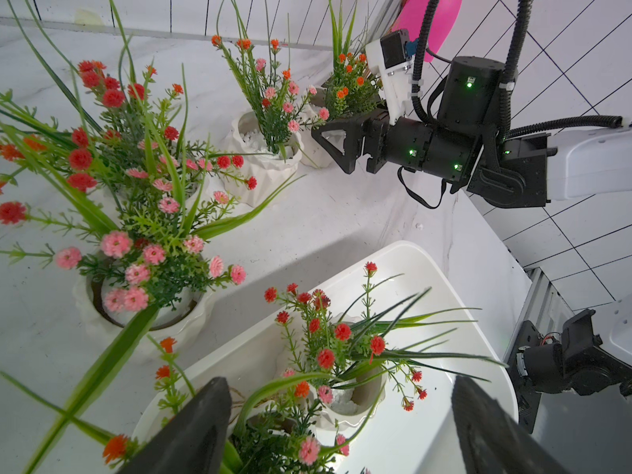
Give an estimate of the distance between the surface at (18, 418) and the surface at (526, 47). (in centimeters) 85.0 centimeters
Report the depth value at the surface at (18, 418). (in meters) 0.200 meters
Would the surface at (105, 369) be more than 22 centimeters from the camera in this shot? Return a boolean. False
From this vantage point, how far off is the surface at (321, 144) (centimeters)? 36.0 centimeters
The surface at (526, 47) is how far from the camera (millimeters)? 508 millimeters
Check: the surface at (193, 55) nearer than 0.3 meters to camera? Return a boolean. False
